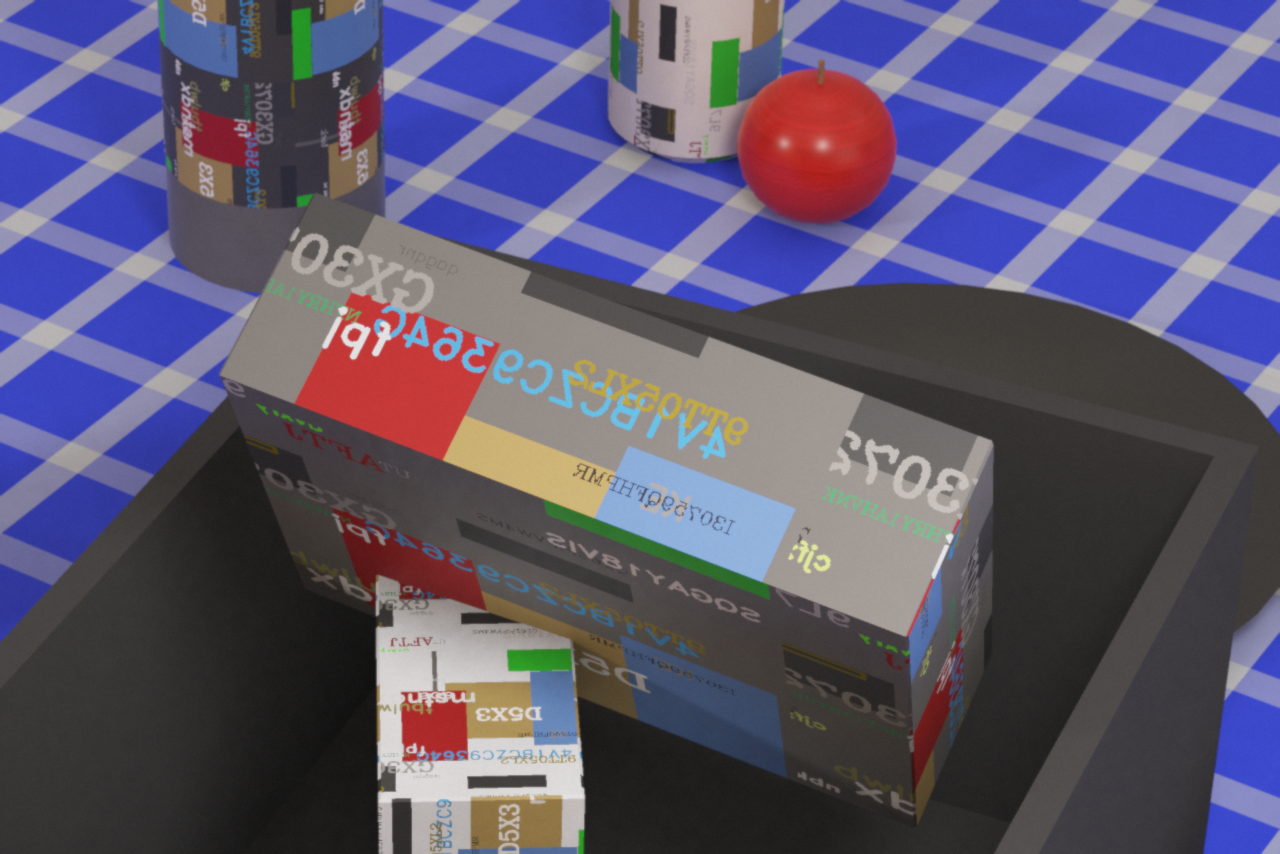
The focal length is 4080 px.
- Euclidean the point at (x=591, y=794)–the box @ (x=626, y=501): 0.30 m.
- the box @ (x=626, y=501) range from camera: 1.10 m.
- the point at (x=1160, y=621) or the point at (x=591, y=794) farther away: The point at (x=591, y=794).
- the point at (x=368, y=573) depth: 1.22 m.
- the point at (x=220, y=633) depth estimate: 1.28 m.
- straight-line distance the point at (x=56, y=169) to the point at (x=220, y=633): 0.47 m.
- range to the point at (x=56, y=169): 1.70 m.
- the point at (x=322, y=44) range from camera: 1.57 m.
